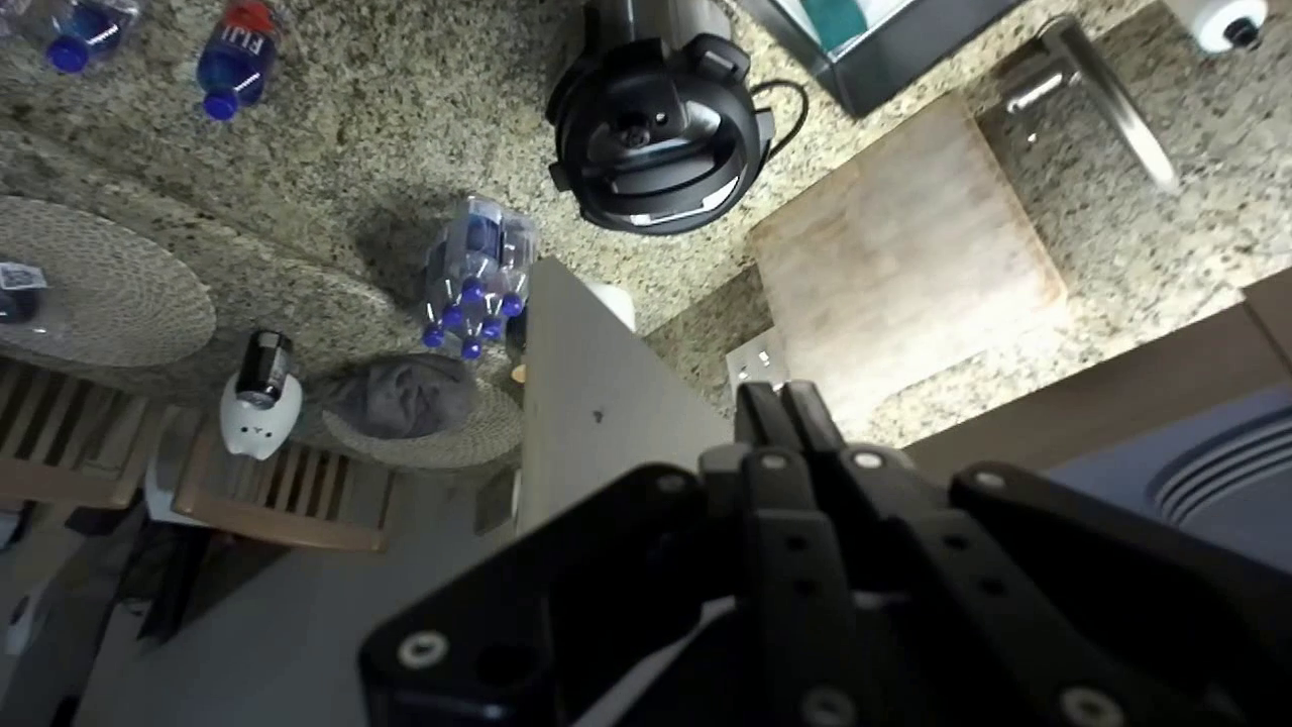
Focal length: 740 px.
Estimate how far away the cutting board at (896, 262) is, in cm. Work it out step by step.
Physical size: about 36.2 cm
Endpoints: (778, 329), (1016, 196)
Size in the image = sqrt((1016 - 778)^2 + (329 - 196)^2) = 273 px
Distance from the camera = focal length * physical size / size in the image = 740 * 36.2 / 273 = 98.1 cm
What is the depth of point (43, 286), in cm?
104.3
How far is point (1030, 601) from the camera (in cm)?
8.7
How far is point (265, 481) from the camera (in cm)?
164.3
